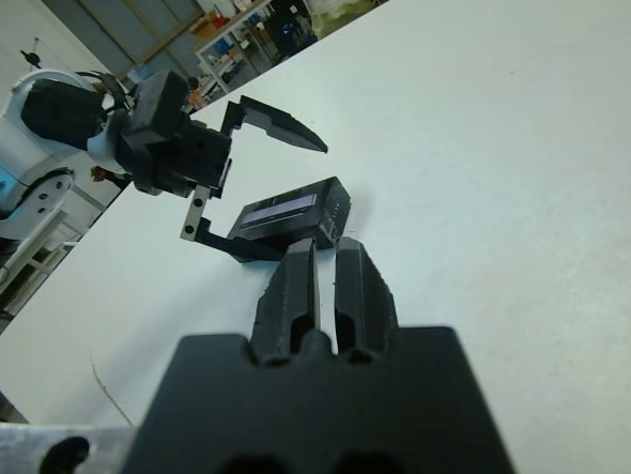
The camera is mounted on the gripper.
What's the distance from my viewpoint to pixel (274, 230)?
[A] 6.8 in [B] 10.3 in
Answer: [B]
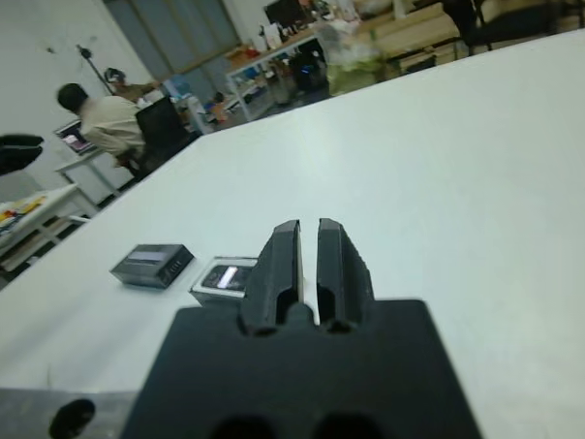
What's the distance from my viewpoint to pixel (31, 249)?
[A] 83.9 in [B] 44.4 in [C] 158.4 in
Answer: [A]
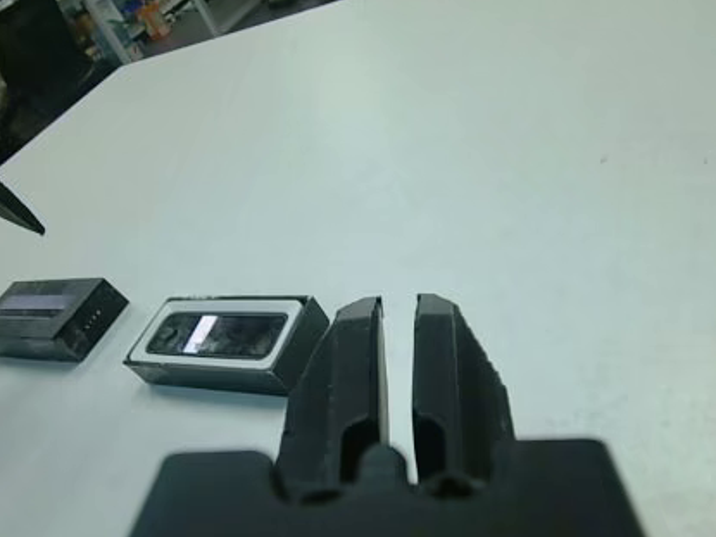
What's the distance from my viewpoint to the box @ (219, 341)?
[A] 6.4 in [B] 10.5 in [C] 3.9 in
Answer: [B]
